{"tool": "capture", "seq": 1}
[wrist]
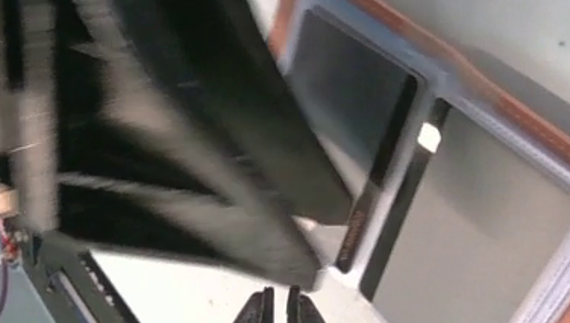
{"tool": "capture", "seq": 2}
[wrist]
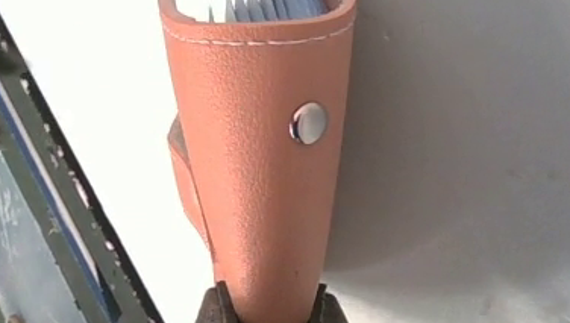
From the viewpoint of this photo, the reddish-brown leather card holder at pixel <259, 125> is 4 in away.
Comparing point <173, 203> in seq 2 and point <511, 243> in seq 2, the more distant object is point <173, 203> in seq 2.
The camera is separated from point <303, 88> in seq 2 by 4 in.
